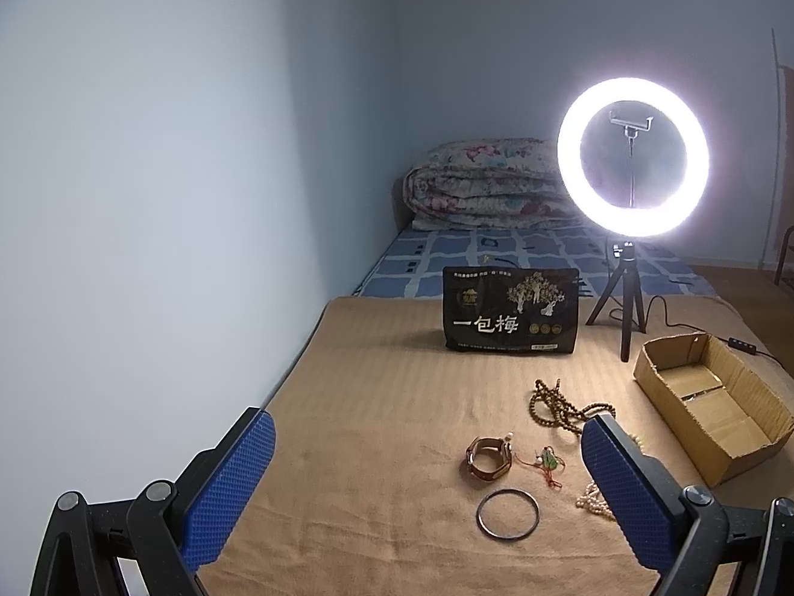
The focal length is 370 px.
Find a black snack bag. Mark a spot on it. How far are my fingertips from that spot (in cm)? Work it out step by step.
Where the fingertips would meet: at (423, 406), depth ≈ 13.1 cm
Black snack bag: at (495, 310), depth ≈ 63.5 cm
Forward = object depth - fingertip depth = 63.5 - 13.1 = 50.4 cm
Right of the fingertips ≈ 12.3 cm
Down from the fingertips ≈ -3.2 cm
Total distance = √(forward² + right² + down²) = √(50.4² + 12.3² + (-3.2)²) = 52.0 cm
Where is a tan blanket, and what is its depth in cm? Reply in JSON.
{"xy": [357, 546], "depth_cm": 34.3}
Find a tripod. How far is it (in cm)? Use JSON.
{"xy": [626, 269], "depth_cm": 58.7}
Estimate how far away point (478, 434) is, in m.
0.484
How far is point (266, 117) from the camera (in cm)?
54.4
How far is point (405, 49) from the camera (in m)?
1.425
